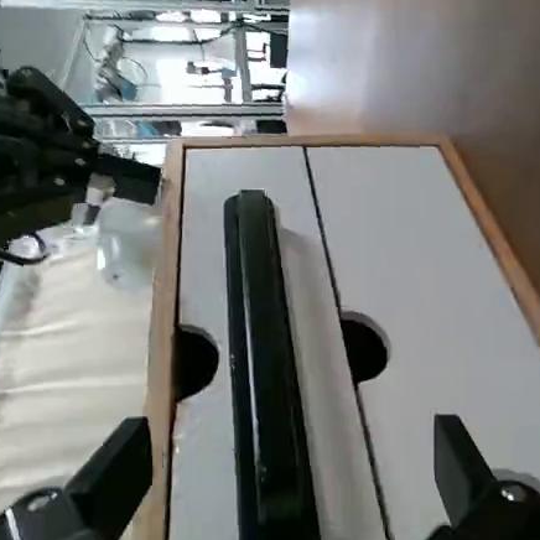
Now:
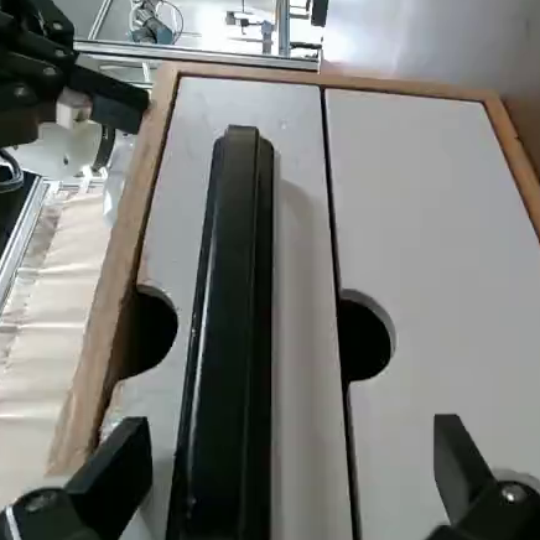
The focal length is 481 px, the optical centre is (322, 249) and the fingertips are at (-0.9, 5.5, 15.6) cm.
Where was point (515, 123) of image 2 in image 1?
[465, 160]
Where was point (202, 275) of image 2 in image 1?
[236, 312]
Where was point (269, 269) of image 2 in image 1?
[285, 301]
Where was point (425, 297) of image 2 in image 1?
[409, 312]
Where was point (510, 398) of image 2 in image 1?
[486, 386]
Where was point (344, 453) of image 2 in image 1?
[364, 443]
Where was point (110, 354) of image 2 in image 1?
[170, 381]
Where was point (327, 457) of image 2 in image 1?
[350, 447]
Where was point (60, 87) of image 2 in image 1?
[88, 173]
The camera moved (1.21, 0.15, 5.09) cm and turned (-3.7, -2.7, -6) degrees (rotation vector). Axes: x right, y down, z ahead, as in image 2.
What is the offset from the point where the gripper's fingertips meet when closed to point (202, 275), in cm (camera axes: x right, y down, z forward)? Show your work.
Same point in image 1: (236, 312)
Lens distortion: small
Corrected for the turn = (236, 312) rotated by (3.7, 2.7, 6) degrees = (255, 272)
Shift in x = 255 - 202 = 53 px
Pixels from centre = 255 - 322 = -67 px
Depth = (focal length × move right - pixels from centre × move ahead) / shift = (481 × 1.21 - (-67) × 5.09) / 53 = (582.01 - (-341.03)) / 53 = 923.04 / 53 = 17.4 cm
Right of the camera = (x - centre x) × depth / focal length = (202 - 322) × 17.4 / 481 = -4.3 cm
Down from the camera = (y - centre y) × depth / focal length = (275 - 249) × 17.4 / 481 = 0.9 cm
From the fingertips = (right, down, depth) - fingertips = (-4.3, 0.9, 17.4) - (-0.9, 5.5, 15.6) = (-3.4, -4.6, 1.8) cm
Would the fingertips close on that exact spot? no
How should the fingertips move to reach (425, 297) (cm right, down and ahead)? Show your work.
Same point in image 1: (409, 312)
Lens distortion: small
Corrected for the turn = (409, 312) rotated by (3.7, 2.7, 6) degrees = (426, 291)
Shift in y = 291 - 297 = -6 px, too small to triangulate
Depth ≈ 20.3 cm
Right of the camera = (x - centre x) × depth / focal length = (425 - 322) × 20.3 / 481 = 4.3 cm
Down from the camera = (y - centre y) × depth / focal length = (297 - 249) × 20.3 / 481 = 2.0 cm
From the fingertips = (right, down, depth) - fingertips = (4.3, 2.0, 20.3) - (-0.9, 5.5, 15.6) = (5.2, -3.5, 4.7) cm
Would the fingertips close on that exact spot? no
